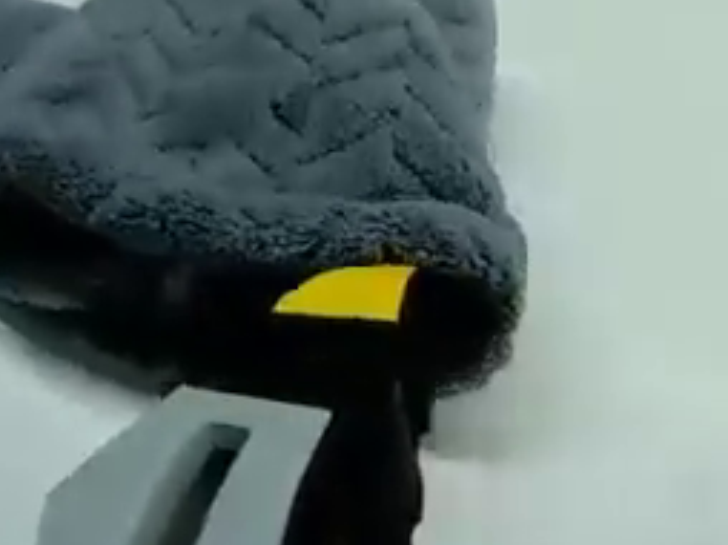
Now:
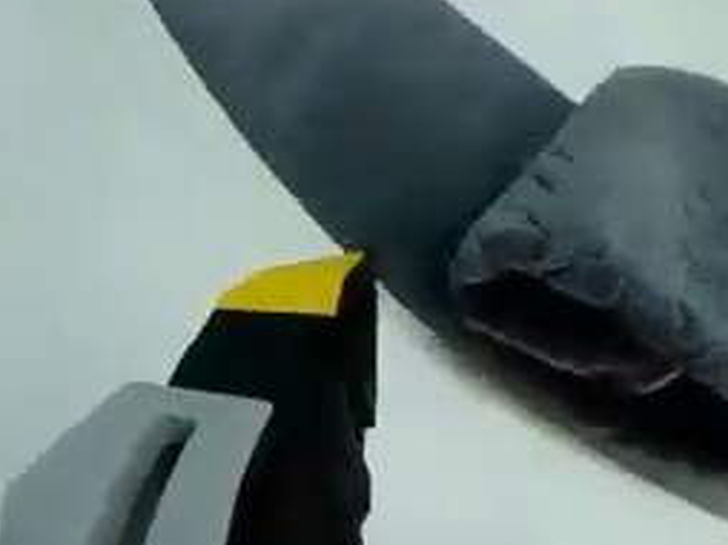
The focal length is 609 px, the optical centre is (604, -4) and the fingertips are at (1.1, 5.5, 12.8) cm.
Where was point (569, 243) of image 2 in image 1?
out of view
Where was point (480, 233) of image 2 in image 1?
out of view
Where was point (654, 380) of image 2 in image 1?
[167, 279]
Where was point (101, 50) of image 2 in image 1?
out of view
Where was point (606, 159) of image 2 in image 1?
[66, 38]
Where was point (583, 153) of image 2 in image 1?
[43, 43]
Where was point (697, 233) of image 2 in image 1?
[164, 70]
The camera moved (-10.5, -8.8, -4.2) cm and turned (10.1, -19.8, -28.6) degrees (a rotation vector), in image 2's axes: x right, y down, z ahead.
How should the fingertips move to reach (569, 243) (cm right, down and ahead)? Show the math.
Match in image 1: out of view, so can't triangulate
Depth: about 16.9 cm
Right of the camera: about -1.0 cm
Down from the camera: about 7.3 cm
Offset = (right, down, depth) - fingertips = (-1.0, 7.3, 16.9) - (1.1, 5.5, 12.8) = (-2.1, 1.8, 4.1) cm
Would closing now pinch that exact spot? no
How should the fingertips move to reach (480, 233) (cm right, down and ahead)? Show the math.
Match in image 1: out of view, so can't triangulate
Depth: about 17.3 cm
Right of the camera: about -3.8 cm
Down from the camera: about 7.3 cm
Offset = (right, down, depth) - fingertips = (-3.8, 7.3, 17.3) - (1.1, 5.5, 12.8) = (-4.9, 1.8, 4.5) cm
Would closing now pinch that exact spot? no
